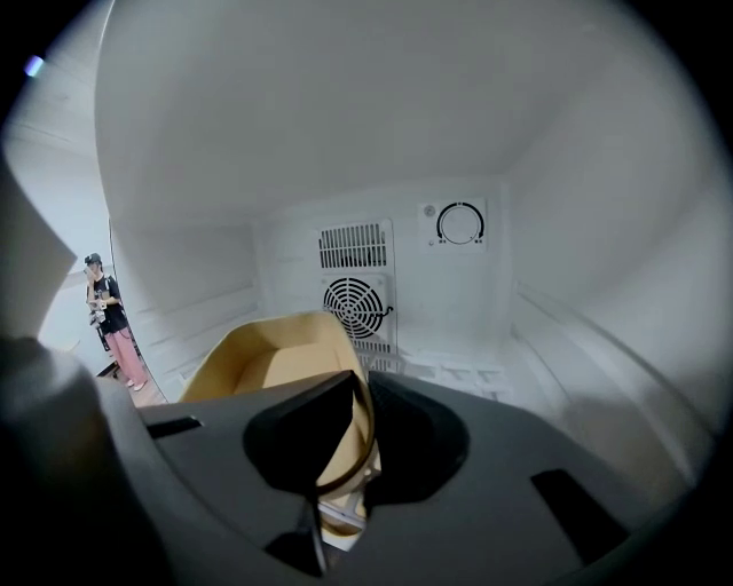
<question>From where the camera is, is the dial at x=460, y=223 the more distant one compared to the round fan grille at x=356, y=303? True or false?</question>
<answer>false</answer>
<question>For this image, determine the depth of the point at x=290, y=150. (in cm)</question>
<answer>9 cm.</answer>
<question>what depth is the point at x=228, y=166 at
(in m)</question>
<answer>Somewhere near 0.08 m.</answer>
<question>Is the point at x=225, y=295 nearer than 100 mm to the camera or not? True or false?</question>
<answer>false</answer>
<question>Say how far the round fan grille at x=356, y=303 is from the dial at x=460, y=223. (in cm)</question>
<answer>Roughly 15 cm in a straight line.</answer>
